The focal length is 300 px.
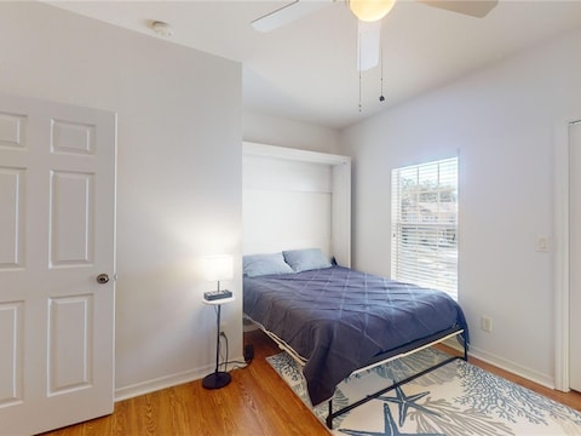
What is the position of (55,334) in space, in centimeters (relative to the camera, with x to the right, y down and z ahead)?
(-144, 73, 203)

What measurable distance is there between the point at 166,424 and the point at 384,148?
11.3 feet

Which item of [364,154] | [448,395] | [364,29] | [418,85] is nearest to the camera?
[364,29]

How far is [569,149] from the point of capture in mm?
2047

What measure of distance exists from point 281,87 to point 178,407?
2.98m

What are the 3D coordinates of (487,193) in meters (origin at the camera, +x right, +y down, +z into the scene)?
(1.82, -0.23, 2.59)

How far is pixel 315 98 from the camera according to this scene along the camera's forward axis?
11.4 feet

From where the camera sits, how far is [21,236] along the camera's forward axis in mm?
1972

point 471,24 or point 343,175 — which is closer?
point 471,24

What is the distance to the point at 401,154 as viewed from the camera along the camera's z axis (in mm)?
3487

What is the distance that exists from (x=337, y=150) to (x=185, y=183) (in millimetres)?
2691

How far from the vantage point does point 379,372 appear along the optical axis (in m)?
2.47

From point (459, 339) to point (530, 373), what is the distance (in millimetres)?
603

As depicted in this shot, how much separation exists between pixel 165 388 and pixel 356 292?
1.73 meters

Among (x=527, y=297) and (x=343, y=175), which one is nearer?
(x=527, y=297)

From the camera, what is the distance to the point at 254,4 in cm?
199

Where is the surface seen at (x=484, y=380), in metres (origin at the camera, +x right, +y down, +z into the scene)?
(1.56, 1.30, 2.24)

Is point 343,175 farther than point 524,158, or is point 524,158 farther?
point 343,175

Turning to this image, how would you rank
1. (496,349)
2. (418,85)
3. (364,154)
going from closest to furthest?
(496,349) < (418,85) < (364,154)

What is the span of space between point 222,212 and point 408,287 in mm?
1925

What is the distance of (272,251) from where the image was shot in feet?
13.5

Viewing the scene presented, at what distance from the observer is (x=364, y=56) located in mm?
2009

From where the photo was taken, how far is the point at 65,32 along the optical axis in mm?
2187
